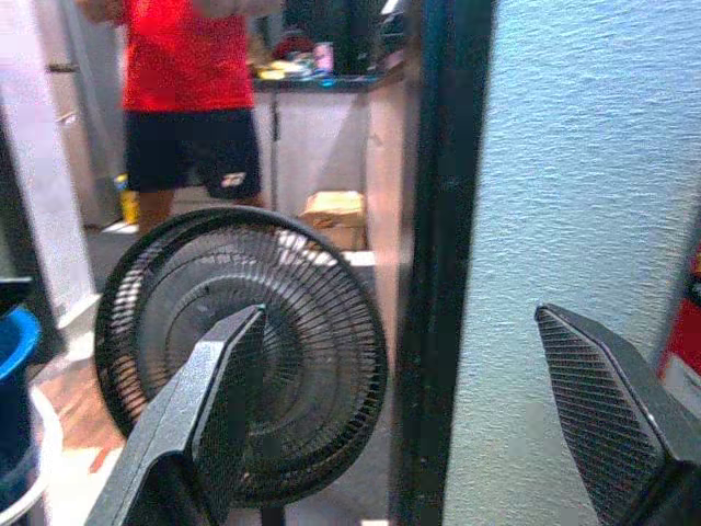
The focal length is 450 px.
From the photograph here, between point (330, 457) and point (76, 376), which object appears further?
point (76, 376)

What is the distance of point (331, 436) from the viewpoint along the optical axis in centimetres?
49.1

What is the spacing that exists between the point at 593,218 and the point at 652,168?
0.048m

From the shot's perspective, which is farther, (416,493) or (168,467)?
(416,493)

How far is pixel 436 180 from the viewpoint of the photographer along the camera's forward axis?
1.066 feet

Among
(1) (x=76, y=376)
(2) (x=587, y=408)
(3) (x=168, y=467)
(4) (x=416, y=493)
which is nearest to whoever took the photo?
(3) (x=168, y=467)

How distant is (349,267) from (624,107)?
271 millimetres

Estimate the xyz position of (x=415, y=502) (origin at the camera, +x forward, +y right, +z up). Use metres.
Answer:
(0.430, 0.064, -0.236)

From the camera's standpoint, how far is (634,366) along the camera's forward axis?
0.081m

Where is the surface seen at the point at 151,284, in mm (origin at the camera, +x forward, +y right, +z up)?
(497, -221, -30)

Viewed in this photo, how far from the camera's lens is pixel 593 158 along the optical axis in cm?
29.2

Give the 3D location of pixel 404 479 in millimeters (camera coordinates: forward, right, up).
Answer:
(439, 54, -218)

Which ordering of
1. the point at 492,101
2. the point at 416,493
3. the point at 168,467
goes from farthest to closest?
the point at 416,493 > the point at 492,101 > the point at 168,467

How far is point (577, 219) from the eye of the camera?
30.6 cm

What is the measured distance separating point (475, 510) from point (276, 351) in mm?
246

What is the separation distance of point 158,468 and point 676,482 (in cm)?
7.7

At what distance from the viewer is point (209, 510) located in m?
0.078

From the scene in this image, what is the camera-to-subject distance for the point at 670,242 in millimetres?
312

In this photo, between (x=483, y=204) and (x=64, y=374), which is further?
(x=64, y=374)

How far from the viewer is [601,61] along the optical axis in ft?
0.890

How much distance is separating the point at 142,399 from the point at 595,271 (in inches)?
18.96

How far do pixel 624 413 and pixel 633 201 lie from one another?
0.277 metres

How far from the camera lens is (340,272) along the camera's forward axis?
461mm
